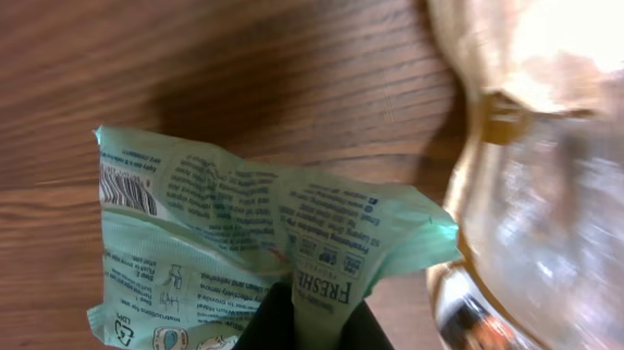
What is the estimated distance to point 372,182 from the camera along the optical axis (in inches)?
6.86

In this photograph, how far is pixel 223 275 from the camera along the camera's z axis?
0.326 ft

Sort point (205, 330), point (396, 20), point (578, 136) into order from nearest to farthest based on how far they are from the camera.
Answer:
point (205, 330) < point (578, 136) < point (396, 20)

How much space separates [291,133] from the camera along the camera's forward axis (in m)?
0.167

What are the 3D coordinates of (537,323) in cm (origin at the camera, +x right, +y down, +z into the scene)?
(8.4, 5.5, 12.8)

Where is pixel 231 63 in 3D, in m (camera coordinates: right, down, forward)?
(-0.035, -0.049, 0.156)

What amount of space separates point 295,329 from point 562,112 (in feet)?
0.384

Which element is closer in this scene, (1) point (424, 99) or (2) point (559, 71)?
(2) point (559, 71)

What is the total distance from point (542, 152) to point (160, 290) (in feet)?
0.447

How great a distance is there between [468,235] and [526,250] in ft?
0.070

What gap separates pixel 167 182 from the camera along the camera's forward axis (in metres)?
0.104

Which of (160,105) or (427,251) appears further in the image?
(160,105)

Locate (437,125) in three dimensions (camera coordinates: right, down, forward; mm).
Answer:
(58, -23, 163)

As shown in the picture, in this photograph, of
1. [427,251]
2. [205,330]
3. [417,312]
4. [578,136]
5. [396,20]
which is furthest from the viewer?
[417,312]

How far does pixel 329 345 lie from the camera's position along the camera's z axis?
71 millimetres

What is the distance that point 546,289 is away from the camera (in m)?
0.129

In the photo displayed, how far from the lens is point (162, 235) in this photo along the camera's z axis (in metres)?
0.104

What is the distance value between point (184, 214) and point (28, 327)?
0.661ft

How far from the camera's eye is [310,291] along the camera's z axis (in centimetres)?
7.3

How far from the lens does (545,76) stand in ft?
0.389

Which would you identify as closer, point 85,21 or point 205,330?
point 205,330

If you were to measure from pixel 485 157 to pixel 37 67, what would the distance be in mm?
194

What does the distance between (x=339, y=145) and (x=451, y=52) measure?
62 mm
